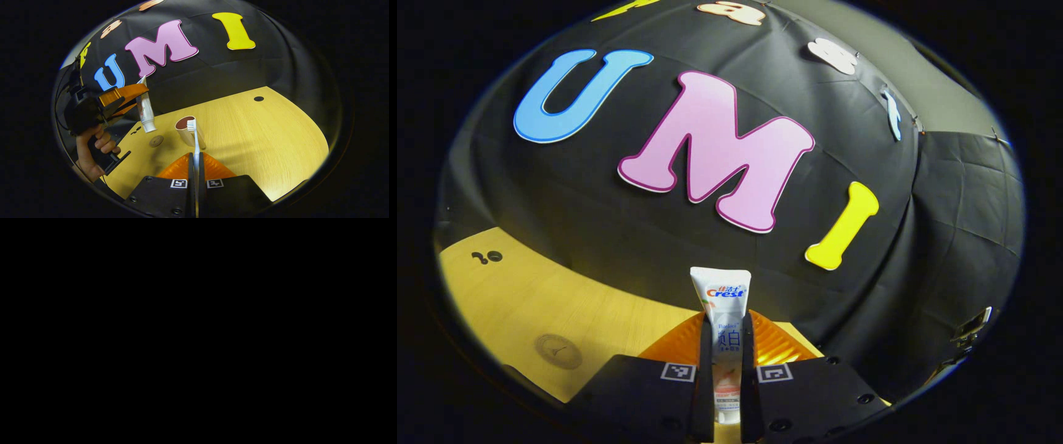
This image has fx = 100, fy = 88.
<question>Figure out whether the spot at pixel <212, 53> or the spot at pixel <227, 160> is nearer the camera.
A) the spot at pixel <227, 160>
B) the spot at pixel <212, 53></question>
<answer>A) the spot at pixel <227, 160></answer>
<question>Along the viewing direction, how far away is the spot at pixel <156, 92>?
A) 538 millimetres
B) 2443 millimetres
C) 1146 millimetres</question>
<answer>A) 538 millimetres</answer>
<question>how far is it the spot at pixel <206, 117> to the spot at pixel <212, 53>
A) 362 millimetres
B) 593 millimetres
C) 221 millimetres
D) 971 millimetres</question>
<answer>A) 362 millimetres</answer>
